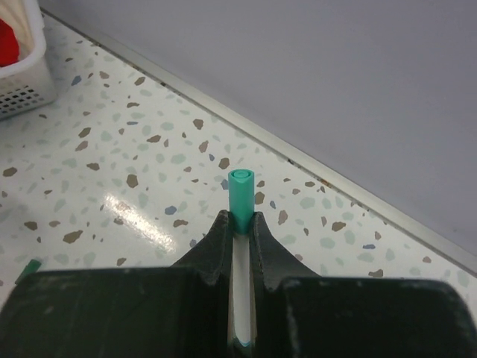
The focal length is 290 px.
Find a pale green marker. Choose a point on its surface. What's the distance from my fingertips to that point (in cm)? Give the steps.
Where the fingertips would meet: at (241, 218), depth ≈ 14.9 cm
Pale green marker: at (241, 179), depth ≈ 12.7 cm
Ahead = object depth − fingertip depth = 12.7 − 14.9 = -2.2 cm
Right of the fingertips ≈ 0.0 cm
Down from the fingertips ≈ -2.0 cm
Distance = √(ahead² + right² + down²) = √((-2.2)² + 0.0² + (-2.0)²) = 3.0 cm
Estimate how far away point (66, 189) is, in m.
0.40
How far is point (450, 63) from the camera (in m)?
0.22
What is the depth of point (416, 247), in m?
0.38
